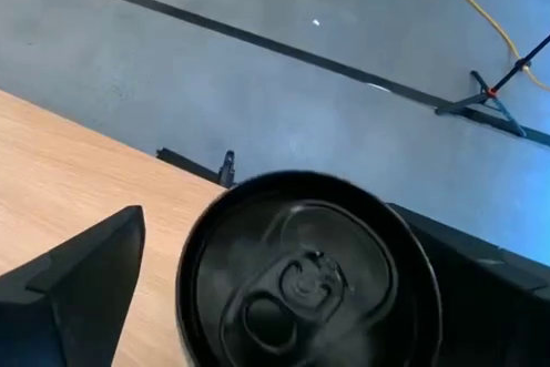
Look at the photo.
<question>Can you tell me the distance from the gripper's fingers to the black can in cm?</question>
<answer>From the fingertips, the distance to the black can comes to 3.3 cm.</answer>
